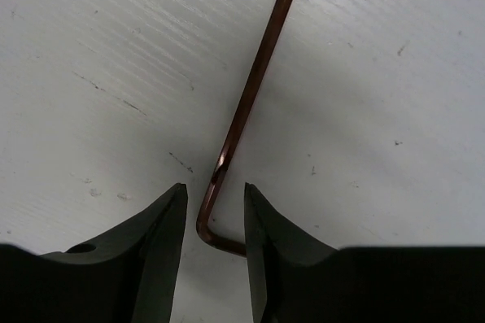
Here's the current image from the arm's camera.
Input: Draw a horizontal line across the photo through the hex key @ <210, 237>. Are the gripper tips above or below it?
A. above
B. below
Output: A.
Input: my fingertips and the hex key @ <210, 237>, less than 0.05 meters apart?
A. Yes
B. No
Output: A.
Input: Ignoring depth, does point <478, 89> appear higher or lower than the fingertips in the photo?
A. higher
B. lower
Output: A.
